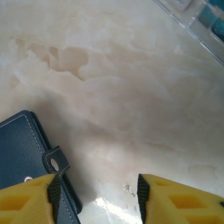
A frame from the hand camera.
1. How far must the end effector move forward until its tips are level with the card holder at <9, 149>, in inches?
2
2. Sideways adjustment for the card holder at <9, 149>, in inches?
left: 3
